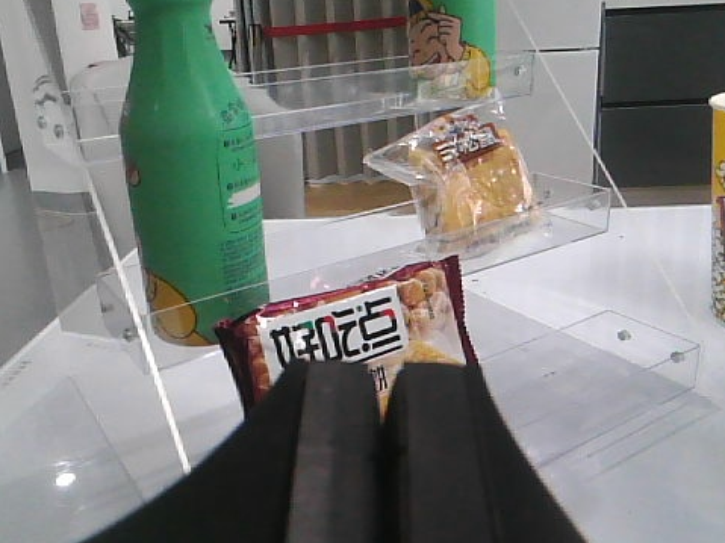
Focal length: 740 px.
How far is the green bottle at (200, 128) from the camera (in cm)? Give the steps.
Real size ≈ 6.4 cm
Endpoints: (120, 139), (252, 122)
Apparent size = √((252 - 120)² + (139 - 122)²) = 133 px
Distance from the camera = focal length · real size / apparent size = 740 · 6.4 / 133 = 35.6 cm
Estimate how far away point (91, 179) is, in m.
0.414
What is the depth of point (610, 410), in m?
0.498
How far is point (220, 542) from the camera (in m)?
0.069
